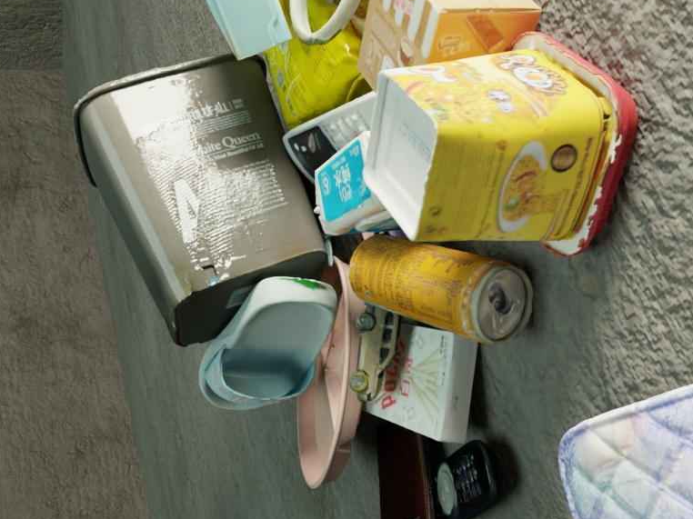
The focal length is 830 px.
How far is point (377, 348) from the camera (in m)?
0.68
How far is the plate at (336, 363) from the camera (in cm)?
83.6
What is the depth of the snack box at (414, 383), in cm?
70.5
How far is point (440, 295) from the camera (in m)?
0.58
